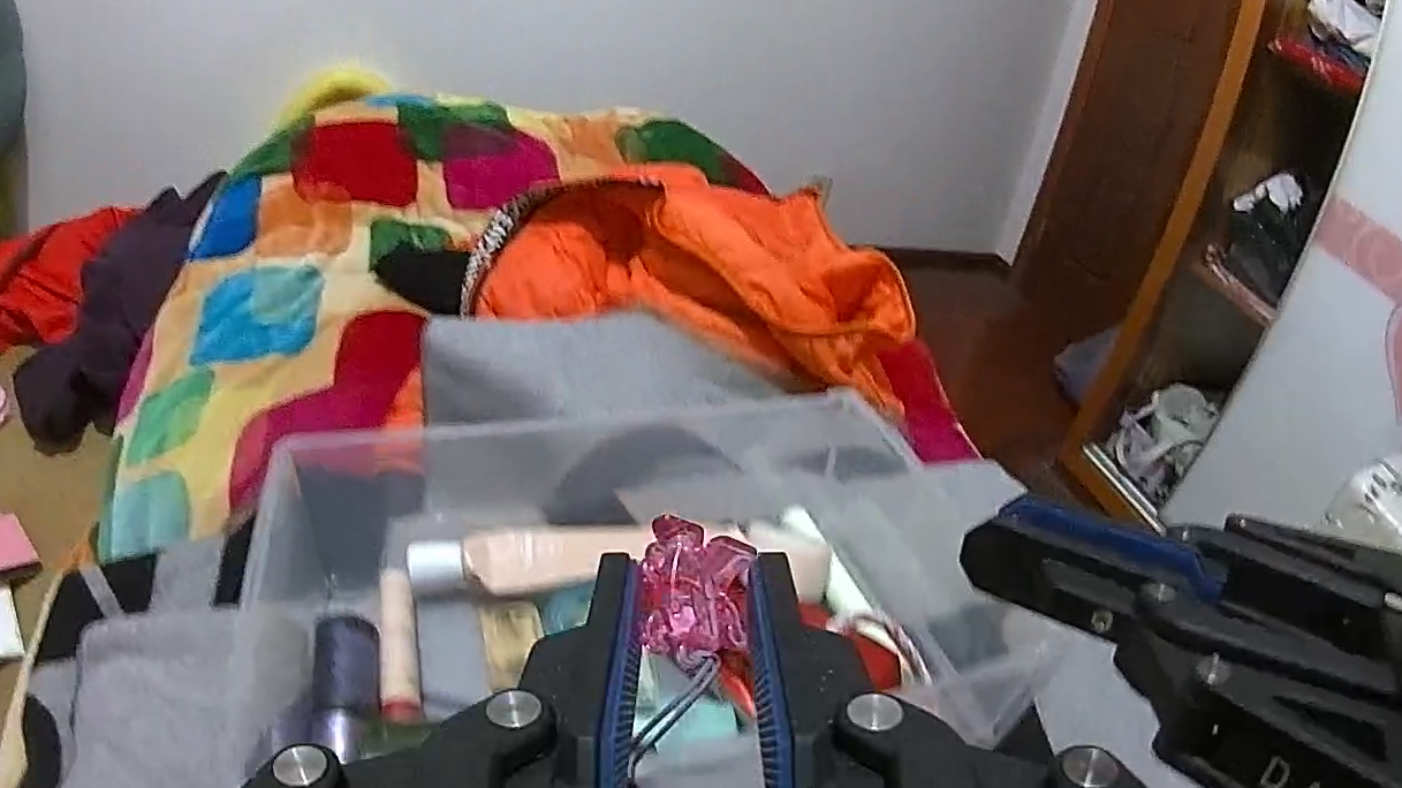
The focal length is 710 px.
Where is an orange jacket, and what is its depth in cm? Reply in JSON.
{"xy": [740, 269], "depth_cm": 53.4}
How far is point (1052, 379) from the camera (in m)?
1.91
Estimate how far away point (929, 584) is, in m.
0.28
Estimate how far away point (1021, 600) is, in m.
0.14
